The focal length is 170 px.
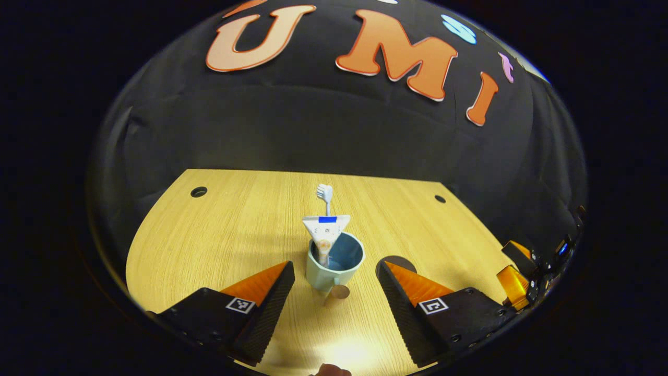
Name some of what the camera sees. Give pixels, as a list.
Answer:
- cup (334, 263)

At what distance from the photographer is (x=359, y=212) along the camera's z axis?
46.1 centimetres

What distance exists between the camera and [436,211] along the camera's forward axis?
532 mm

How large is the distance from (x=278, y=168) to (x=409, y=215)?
0.475 meters

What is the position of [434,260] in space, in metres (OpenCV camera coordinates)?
(0.252, 0.197, 0.331)

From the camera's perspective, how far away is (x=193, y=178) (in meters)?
0.443

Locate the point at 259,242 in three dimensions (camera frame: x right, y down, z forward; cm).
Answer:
(-16.1, 12.3, 31.8)

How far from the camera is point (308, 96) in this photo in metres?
0.394

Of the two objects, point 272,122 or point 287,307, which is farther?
point 272,122

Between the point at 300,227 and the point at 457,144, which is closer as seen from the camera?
the point at 300,227

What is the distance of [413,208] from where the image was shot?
527 millimetres

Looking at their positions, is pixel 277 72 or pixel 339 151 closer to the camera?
pixel 277 72

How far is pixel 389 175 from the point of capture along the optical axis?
2.097ft

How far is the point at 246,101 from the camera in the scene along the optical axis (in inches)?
14.55

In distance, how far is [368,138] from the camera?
1.649ft

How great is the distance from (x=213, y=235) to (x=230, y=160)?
32.9cm

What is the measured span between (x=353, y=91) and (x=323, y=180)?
351 millimetres

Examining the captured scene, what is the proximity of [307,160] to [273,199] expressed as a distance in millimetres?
190
